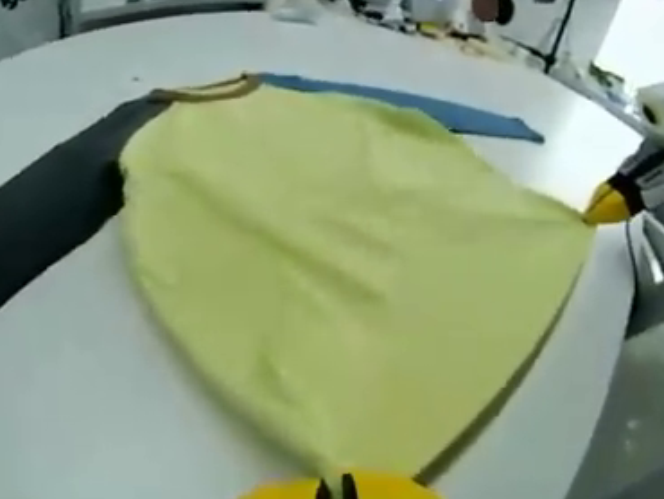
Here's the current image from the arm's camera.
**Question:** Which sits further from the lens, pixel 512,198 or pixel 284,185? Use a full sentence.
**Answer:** Ranking pixel 284,185 and pixel 512,198 by depth, the farther comes out as pixel 512,198.

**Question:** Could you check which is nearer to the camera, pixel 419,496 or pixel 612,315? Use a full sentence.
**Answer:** Of pixel 419,496 and pixel 612,315, nearest the camera position is pixel 419,496.

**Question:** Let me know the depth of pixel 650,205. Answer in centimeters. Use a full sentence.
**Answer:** The z-distance from the camera to pixel 650,205 is 26.9 centimetres.

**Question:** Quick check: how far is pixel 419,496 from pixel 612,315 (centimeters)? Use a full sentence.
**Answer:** From pixel 419,496 to pixel 612,315 it is 26.8 centimetres.

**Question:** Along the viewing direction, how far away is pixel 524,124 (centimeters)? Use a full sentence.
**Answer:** Pixel 524,124 appears at a camera distance of 58.3 centimetres.

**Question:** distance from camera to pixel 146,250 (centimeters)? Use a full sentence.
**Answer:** The estimated depth of pixel 146,250 from the camera is 19.7 centimetres.

